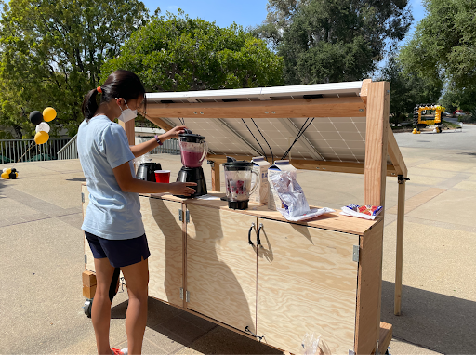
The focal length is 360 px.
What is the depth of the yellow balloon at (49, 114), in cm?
778.1
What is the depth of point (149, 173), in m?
2.977
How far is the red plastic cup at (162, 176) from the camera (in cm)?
285.7
